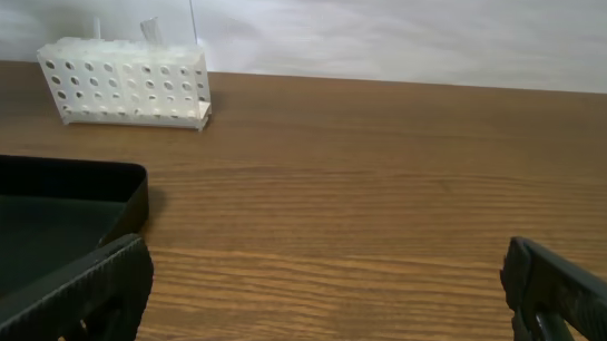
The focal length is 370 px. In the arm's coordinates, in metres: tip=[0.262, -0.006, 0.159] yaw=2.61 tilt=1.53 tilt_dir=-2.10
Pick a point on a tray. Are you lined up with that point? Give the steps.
Tray: pixel (48, 216)
Where the gripper would land if lowered straight down: below the picture
Error right in the picture ~ -0.245 m
Error up in the picture ~ 0.172 m
Picture right, in the arm's axes = (cos(yaw), sin(yaw)) = (cos(2.61), sin(2.61)) = (-0.862, 0.507)
Picture up, in the arm's axes = (-sin(yaw), cos(yaw)) = (-0.507, -0.862)
Move = error right * picture right + error up * picture up = -0.245 * (-0.862, 0.507) + 0.172 * (-0.507, -0.862) = (0.124, -0.272) m
New position = tip + move = (0.262, -0.006) + (0.124, -0.272) = (0.386, -0.278) m
Distance to move = sqrt(0.124**2 + (-0.272)**2) = 0.299 m
Lined up (within 0.02 m)? 0.299 >= 0.02, so no
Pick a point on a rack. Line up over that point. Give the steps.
Rack: pixel (124, 85)
Where the gripper would land if lowered straight down: below the picture
Error right in the picture ~ -0.245 m
Error up in the picture ~ 0.338 m
Picture right, in the arm's axes = (cos(yaw), sin(yaw)) = (cos(2.61), sin(2.61)) = (-0.862, 0.507)
Picture up, in the arm's axes = (-sin(yaw), cos(yaw)) = (-0.507, -0.862)
Move = error right * picture right + error up * picture up = -0.245 * (-0.862, 0.507) + 0.338 * (-0.507, -0.862) = (0.040, -0.416) m
New position = tip + move = (0.262, -0.006) + (0.040, -0.416) = (0.302, -0.422) m
Distance to move = sqrt(0.040**2 + (-0.416)**2) = 0.418 m
Already lined up (within 0.02 m)? 0.418 >= 0.02, so no
